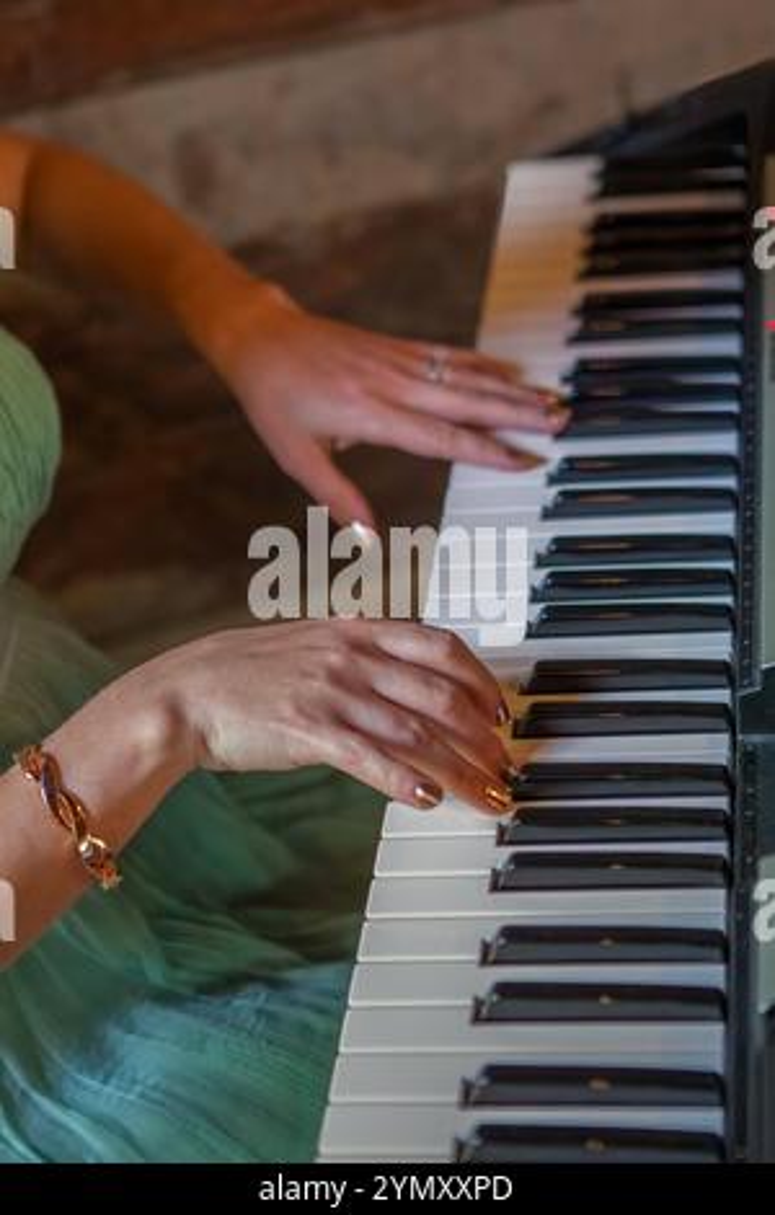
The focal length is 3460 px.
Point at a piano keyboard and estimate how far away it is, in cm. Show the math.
Pixel: (600, 704)
Endpoints: (515, 1162), (662, 161)
Span in pixels = √((662 − 515)² + (1162 − 161)²) = 1012 px
Real span ≈ 40.0 cm
Depth = focal length × real span / span in pixels = 3460 × 40.0 / 1012 = 136.8 cm
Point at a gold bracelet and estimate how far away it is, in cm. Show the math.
Pixel: (71, 815)
Endpoints: (27, 748), (114, 885)
Span in pixels = √((114 − 27)² + (885 − 748)²) = 162 px
Real span ≈ 6.4 cm
Depth = focal length × real span / span in pixels = 3460 × 6.4 / 162 = 136.7 cm
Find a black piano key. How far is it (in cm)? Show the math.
Pixel: (585, 1146)
Endpoints: (455, 1143), (722, 1146)
Span in pixels = √((722 − 455)² + (1146 − 1143)²) = 267 px
Real span ≈ 9.5 cm
Depth = focal length × real span / span in pixels = 3460 × 9.5 / 267 = 123.1 cm
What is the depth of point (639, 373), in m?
1.612
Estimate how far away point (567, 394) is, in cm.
161.3
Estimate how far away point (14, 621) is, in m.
1.599
